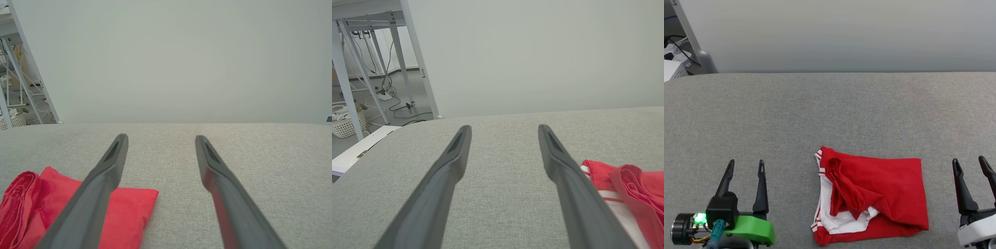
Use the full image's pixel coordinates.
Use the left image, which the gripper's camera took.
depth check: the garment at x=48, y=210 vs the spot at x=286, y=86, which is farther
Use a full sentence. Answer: Measured from the camera, the farther of the garment at x=48, y=210 and the spot at x=286, y=86 is the spot at x=286, y=86.
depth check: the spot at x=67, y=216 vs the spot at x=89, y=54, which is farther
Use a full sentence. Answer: Measured from the camera, the farther of the spot at x=67, y=216 and the spot at x=89, y=54 is the spot at x=89, y=54.
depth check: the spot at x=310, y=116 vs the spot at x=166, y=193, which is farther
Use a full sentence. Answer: Measured from the camera, the farther of the spot at x=310, y=116 and the spot at x=166, y=193 is the spot at x=310, y=116.
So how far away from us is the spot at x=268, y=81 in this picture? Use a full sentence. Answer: The estimated depth of the spot at x=268, y=81 from the camera is 0.565 metres.
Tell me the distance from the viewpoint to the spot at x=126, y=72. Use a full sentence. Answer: The spot at x=126, y=72 appears at a camera distance of 0.645 metres.
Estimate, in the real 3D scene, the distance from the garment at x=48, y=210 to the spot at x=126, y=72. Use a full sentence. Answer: From the garment at x=48, y=210 to the spot at x=126, y=72 it is 0.538 metres.
